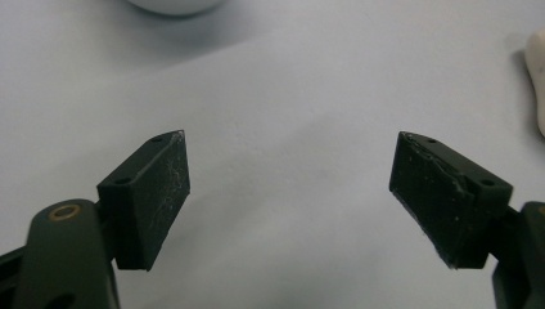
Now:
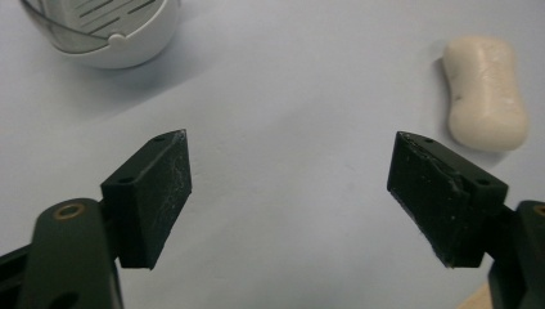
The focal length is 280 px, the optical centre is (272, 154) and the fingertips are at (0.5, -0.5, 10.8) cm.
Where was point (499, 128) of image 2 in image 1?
out of view
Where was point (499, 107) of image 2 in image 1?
out of view
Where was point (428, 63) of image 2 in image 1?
[506, 55]
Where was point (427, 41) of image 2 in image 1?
[503, 32]
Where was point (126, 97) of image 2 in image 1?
[168, 53]
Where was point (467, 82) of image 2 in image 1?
out of view
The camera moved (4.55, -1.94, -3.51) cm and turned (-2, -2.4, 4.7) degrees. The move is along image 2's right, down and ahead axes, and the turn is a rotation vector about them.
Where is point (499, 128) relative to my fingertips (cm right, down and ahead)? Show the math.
Match in image 1: out of view, so can't triangulate
Estimated depth: about 18.5 cm
Right of the camera: about 15.2 cm
Down from the camera: about -1.8 cm
From the fingertips = (right, down, depth) - fingertips = (15.2, -1.8, 18.5) - (0.5, -0.5, 10.8) = (14.7, -1.3, 7.7) cm
Between the fingers? no
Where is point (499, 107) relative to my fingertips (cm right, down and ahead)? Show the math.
Match in image 1: out of view, so can't triangulate
Estimated depth: about 18.8 cm
Right of the camera: about 15.4 cm
Down from the camera: about -3.2 cm
From the fingertips = (right, down, depth) - fingertips = (15.4, -3.2, 18.8) - (0.5, -0.5, 10.8) = (14.9, -2.7, 8.0) cm
Between the fingers? no
